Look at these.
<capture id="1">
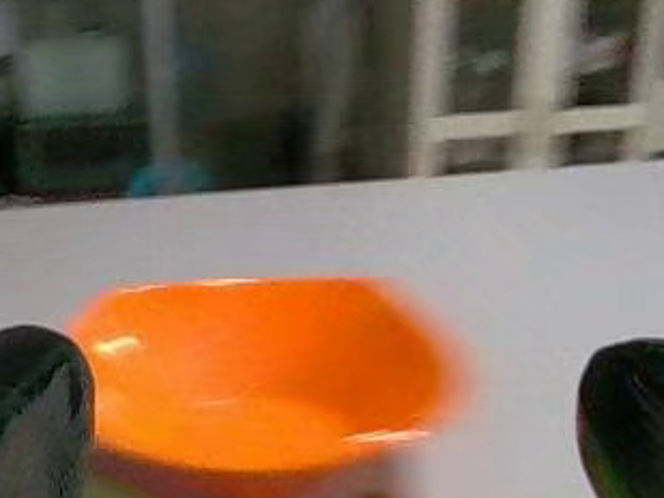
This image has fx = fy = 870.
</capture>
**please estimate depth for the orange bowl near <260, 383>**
427 mm

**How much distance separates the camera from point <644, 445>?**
90 mm

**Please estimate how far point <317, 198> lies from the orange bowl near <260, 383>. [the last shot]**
438 mm

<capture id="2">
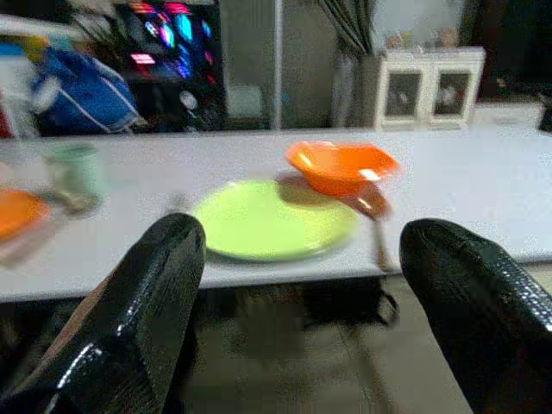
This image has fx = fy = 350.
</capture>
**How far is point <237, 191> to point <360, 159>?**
232 mm

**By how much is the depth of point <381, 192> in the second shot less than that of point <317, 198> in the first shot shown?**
281 mm

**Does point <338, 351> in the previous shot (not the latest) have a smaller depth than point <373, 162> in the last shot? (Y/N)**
Y

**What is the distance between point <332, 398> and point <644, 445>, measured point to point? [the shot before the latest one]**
325 mm

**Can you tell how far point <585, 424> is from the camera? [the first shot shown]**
103 mm

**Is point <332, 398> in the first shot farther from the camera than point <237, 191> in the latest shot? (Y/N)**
N

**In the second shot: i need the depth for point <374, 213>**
498 mm

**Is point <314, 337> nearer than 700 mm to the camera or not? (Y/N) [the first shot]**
Y

